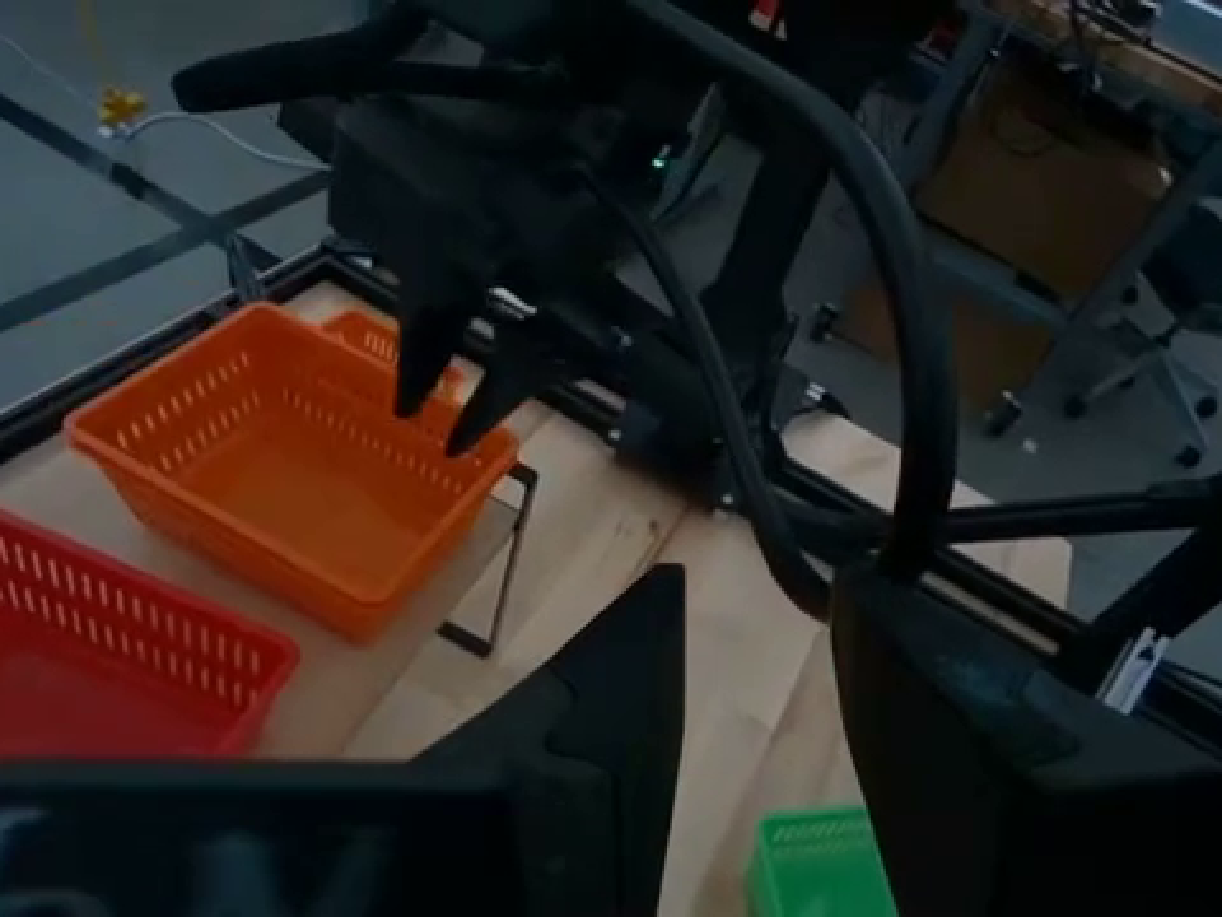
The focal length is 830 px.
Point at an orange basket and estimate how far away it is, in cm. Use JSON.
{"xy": [260, 457], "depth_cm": 40.6}
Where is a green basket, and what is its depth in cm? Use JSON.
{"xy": [815, 864], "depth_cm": 51.3}
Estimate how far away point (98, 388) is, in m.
0.574
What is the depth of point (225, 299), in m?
0.671
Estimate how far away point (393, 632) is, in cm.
37.8
